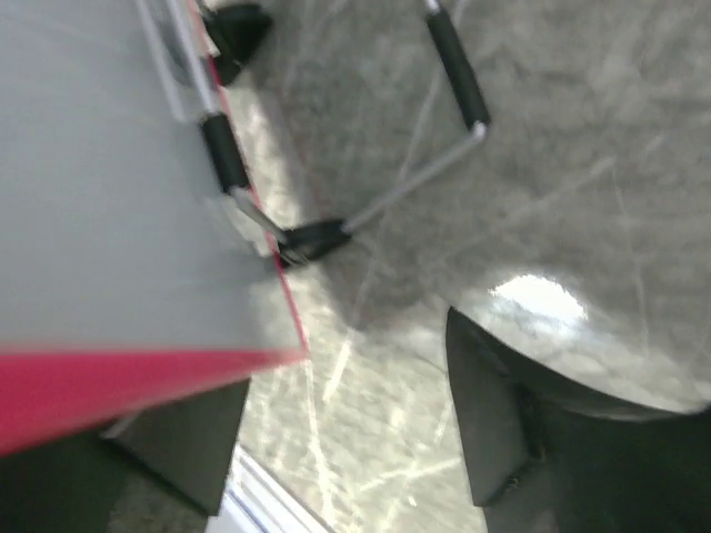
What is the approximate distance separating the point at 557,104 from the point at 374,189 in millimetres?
100

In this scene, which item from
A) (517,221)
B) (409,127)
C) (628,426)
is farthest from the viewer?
(409,127)

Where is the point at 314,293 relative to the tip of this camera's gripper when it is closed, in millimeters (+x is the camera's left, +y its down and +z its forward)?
(27, 1, 136)

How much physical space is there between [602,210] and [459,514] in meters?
0.17

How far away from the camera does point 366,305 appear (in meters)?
0.25

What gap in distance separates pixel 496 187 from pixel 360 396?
0.15 metres

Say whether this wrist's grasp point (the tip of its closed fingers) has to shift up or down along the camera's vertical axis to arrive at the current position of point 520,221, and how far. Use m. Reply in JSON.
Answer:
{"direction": "up", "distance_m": 0.036}

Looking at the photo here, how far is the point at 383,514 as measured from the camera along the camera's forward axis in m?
0.27

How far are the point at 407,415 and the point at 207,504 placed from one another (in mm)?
153

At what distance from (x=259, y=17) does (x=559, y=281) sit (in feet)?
0.78

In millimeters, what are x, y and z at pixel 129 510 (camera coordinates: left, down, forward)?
(39, 41, 72)

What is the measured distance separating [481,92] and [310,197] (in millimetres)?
128

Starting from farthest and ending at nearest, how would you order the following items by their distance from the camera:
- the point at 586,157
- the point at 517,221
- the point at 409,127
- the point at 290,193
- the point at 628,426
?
1. the point at 290,193
2. the point at 409,127
3. the point at 517,221
4. the point at 586,157
5. the point at 628,426

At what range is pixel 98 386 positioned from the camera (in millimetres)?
67

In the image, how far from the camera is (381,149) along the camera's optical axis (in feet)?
0.73

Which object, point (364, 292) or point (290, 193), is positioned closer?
point (364, 292)

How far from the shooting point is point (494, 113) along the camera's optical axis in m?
0.18

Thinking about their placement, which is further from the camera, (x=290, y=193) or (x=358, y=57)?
(x=290, y=193)

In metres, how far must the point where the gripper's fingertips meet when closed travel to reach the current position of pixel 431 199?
0.08

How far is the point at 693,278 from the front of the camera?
0.447 feet

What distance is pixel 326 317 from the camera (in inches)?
11.06

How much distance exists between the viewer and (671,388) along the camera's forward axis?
14.5 cm

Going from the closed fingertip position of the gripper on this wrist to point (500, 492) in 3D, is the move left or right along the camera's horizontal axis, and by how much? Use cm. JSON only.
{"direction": "right", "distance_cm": 3.2}

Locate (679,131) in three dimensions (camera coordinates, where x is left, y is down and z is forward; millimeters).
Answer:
(-97, -41, 133)

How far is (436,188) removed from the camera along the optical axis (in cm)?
20.3

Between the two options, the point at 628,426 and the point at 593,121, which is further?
the point at 593,121

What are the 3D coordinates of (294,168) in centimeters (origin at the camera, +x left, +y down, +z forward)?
(4.5, -6.1, 27.9)
